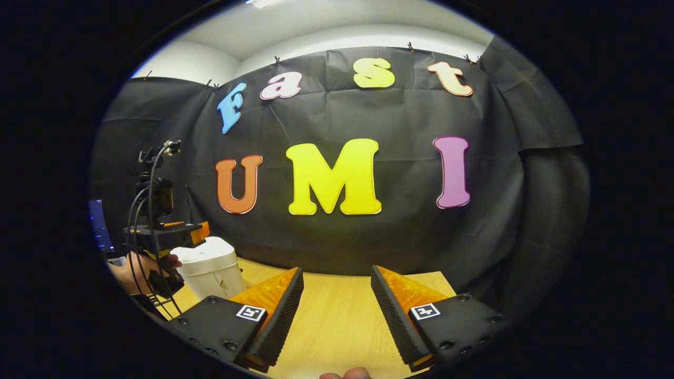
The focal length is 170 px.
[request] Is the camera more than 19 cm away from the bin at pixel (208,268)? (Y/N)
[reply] Y
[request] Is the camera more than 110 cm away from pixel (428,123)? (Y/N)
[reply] N
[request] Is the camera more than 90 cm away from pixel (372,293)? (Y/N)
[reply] N
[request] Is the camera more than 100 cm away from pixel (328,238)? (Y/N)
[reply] N
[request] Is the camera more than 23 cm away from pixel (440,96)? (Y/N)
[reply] Y
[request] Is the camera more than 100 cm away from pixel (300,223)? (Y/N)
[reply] N
